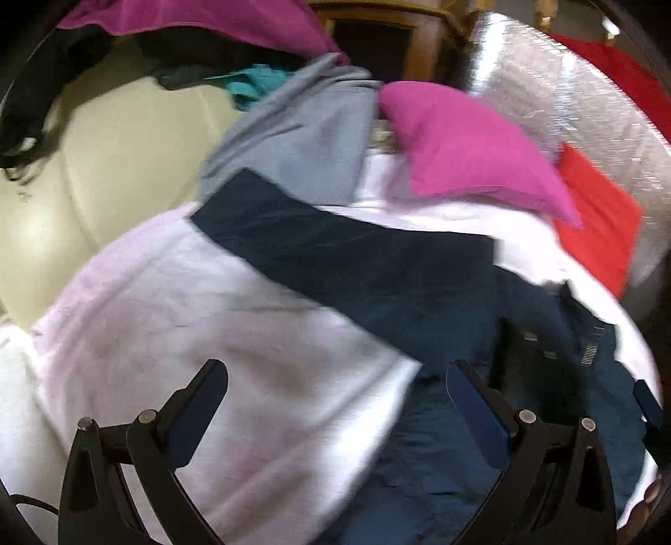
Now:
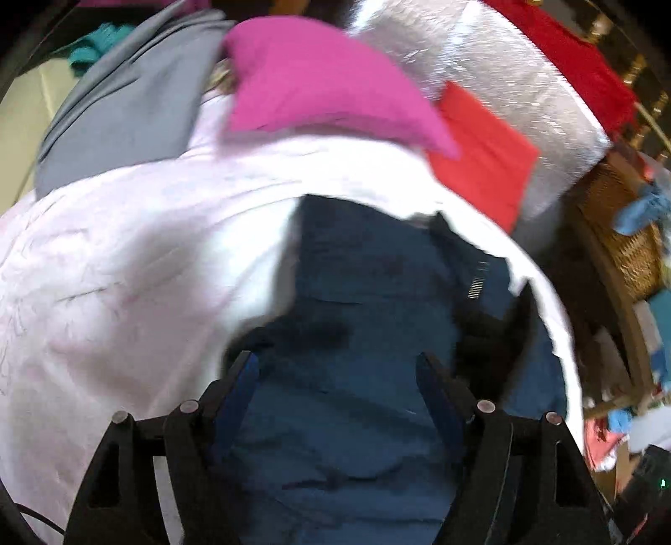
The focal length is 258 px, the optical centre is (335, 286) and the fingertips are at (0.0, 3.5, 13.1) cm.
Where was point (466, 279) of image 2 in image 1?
[584, 343]
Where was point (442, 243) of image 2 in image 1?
[567, 309]
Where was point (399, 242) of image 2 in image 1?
[539, 304]
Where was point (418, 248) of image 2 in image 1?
[552, 311]
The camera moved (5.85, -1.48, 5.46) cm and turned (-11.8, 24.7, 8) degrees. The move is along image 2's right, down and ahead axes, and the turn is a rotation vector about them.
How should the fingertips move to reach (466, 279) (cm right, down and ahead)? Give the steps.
Match in image 1: (584, 343)
Lens distortion: too large to triangulate
Estimated depth ≈ 31.6 cm
Right of the camera ≈ 17.8 cm
Down from the camera ≈ -1.0 cm
From the fingertips = (right, down, depth) - fingertips = (17.8, -1.0, 31.6) - (0.0, 3.5, 13.1) = (17.8, -4.5, 18.5) cm
Would the fingertips close on that exact spot? no
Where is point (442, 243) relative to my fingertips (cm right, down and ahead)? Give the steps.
Match in image 1: (567, 309)
Lens distortion: too large to triangulate
Estimated depth ≈ 33.3 cm
Right of the camera ≈ 14.9 cm
Down from the camera ≈ -6.1 cm
From the fingertips = (right, down, depth) - fingertips = (14.9, -6.1, 33.3) - (0.0, 3.5, 13.1) = (14.9, -9.6, 20.2) cm
Would the fingertips close on that exact spot? no
